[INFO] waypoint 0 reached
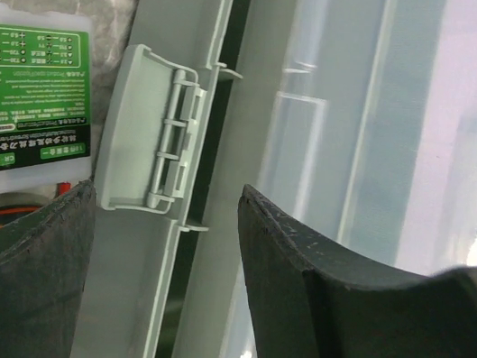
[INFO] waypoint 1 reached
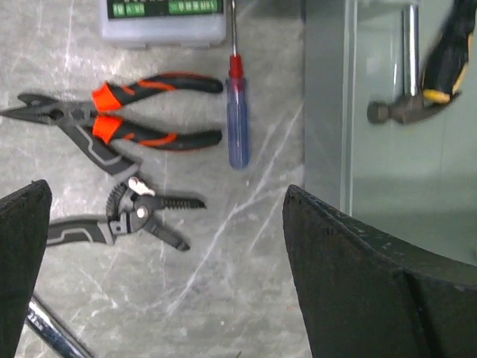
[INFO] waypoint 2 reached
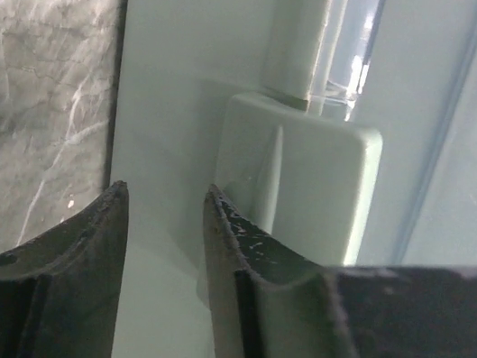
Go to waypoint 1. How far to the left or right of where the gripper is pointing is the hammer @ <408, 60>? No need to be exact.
7 inches right
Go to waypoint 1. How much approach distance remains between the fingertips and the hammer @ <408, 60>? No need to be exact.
approximately 6 inches
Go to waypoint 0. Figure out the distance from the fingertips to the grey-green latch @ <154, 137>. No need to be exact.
approximately 3 inches
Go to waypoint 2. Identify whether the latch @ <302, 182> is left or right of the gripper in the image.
right
